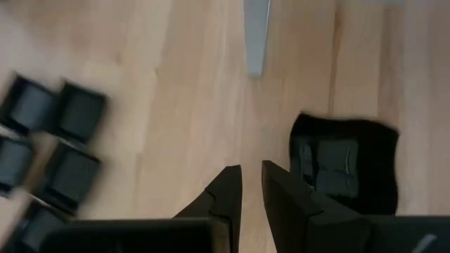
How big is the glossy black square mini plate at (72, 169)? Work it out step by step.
Physical span ~ 6.1 cm
Opposite edges: (53, 206), (81, 151)
Apparent span = sqrt((81 - 53)**2 + (206 - 151)**2) = 62 px
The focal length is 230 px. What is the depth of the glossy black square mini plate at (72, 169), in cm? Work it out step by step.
Distance = focal length * physical span / apparent span = 230 * 6.1 / 62 = 22.6 cm
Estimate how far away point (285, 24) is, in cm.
25.2
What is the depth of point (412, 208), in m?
0.210
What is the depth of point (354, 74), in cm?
23.6
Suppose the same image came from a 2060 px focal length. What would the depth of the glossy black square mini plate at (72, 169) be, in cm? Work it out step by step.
Distance = focal length * physical span / apparent span = 2060 * 6.1 / 62 = 202.7 cm
